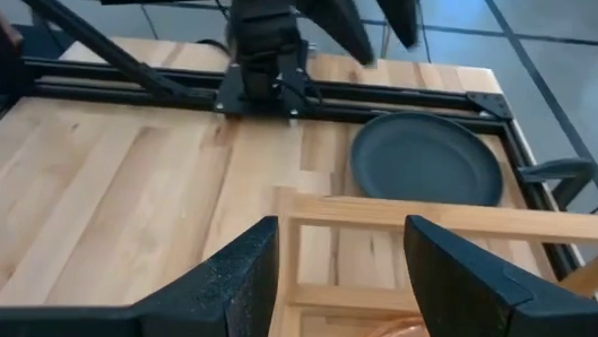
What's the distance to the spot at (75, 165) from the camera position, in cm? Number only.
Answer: 48.2
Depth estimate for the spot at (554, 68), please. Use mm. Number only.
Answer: 2358
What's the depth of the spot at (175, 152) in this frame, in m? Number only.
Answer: 0.503
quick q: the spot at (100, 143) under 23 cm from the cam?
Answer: no
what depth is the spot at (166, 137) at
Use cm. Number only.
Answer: 52.1
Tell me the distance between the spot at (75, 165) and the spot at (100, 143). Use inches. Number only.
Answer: 1.8
